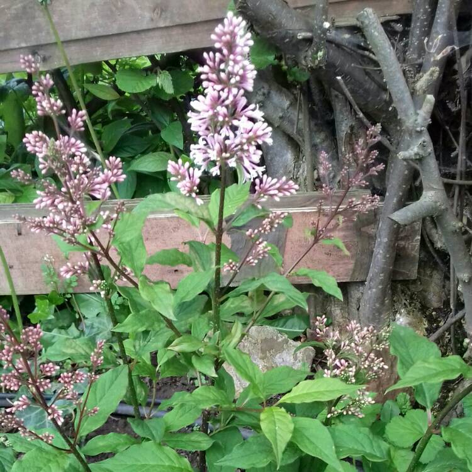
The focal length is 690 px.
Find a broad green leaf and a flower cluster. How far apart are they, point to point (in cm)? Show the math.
Broad green leaf: at (411, 355), depth ≈ 72.9 cm
Flower cluster: at (70, 179), depth ≈ 61.5 cm
Difference in the image plane ≈ 37.8 cm
Depth difference = 72.9 - 61.5 = 11.4 cm
Distance = √(difference in the image plane² + depth difference²) = √(37.8² + 11.4²) = 39.5 cm
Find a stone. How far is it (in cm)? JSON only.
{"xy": [270, 352], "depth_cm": 110.0}
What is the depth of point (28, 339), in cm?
63.5
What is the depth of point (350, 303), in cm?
107.4
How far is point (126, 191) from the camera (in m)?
1.12
